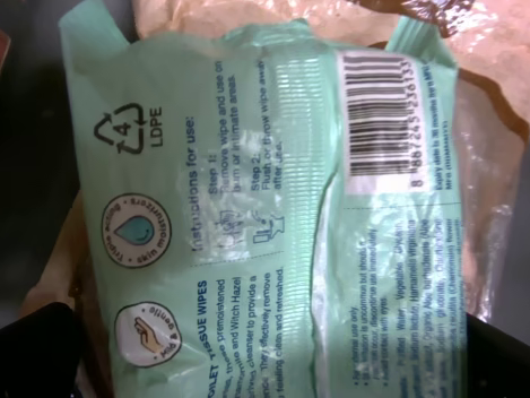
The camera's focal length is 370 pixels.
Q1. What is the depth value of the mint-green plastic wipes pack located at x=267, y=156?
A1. It's about 6.6 centimetres away.

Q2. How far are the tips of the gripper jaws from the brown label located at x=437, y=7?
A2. 10.9 centimetres from the fingertips.

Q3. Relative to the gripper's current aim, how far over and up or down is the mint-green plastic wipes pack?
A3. 0.3 centimetres right and 4.9 centimetres up in the gripper frame.

